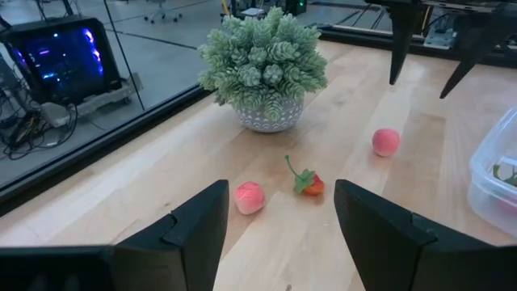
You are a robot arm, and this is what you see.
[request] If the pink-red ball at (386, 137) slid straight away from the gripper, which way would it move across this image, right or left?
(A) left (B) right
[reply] B
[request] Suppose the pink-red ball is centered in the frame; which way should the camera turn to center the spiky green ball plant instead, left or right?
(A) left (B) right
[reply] A
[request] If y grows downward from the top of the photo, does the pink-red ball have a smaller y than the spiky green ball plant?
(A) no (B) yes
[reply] A
